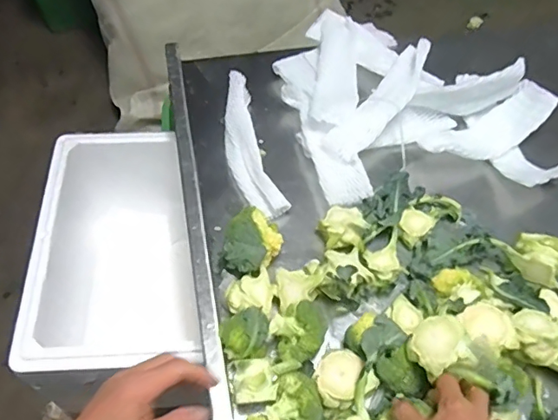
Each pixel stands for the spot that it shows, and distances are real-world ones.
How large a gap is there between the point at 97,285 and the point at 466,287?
2.316 feet

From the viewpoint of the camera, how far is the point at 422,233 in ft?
2.123

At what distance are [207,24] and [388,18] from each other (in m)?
0.973

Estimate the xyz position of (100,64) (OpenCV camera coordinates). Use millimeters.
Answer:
(-655, -531, 1793)

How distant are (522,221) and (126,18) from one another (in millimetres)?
1240

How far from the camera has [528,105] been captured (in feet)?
2.471

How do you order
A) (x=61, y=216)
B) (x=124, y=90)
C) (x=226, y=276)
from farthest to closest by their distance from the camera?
1. (x=124, y=90)
2. (x=61, y=216)
3. (x=226, y=276)

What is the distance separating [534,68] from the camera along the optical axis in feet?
2.752

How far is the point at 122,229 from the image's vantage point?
37.86 inches

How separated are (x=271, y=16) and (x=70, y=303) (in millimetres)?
1009

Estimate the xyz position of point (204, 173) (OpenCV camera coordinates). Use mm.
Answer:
(-105, -52, 697)

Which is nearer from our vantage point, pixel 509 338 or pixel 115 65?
pixel 509 338

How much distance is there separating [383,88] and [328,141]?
0.130m

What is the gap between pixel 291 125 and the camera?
775mm

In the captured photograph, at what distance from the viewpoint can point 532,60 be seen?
848 millimetres

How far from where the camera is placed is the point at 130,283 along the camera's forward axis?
3.262 ft

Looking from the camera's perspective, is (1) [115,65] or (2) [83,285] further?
(1) [115,65]

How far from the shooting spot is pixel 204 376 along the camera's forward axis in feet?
1.406

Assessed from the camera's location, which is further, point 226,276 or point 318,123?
point 318,123

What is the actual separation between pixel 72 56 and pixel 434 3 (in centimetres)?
146.1

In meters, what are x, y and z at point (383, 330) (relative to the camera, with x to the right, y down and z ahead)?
(0.113, 0.130, 0.539)

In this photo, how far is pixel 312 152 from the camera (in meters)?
0.700

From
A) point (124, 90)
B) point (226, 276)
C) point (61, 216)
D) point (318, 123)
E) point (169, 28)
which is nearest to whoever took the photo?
point (226, 276)
